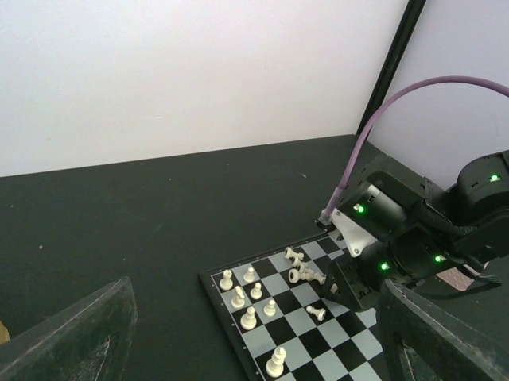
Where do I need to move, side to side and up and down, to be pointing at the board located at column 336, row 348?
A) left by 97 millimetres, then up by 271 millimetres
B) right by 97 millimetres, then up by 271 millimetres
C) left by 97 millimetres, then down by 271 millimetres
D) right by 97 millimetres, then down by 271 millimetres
D
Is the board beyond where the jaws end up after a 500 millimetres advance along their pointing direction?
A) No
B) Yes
A
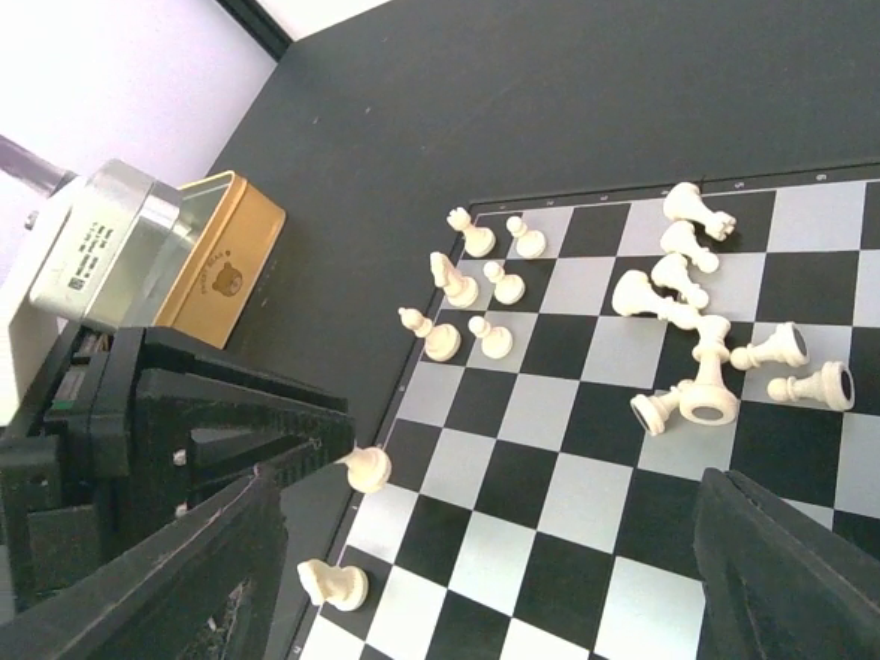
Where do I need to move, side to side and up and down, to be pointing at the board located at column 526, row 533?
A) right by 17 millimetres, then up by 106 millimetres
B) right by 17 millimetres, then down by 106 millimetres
B
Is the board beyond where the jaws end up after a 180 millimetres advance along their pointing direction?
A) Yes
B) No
B
